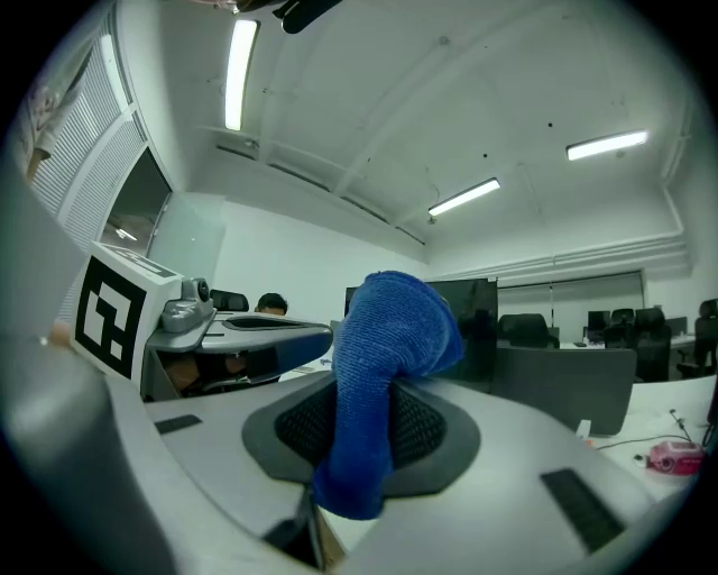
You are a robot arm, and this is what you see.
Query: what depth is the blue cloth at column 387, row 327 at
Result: 0.096 m
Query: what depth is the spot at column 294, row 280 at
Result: 2.553 m
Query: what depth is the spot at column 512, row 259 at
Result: 2.438 m
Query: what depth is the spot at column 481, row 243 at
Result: 2.967 m
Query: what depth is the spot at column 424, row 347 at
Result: 0.097 m
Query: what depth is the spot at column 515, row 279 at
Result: 2.500 m
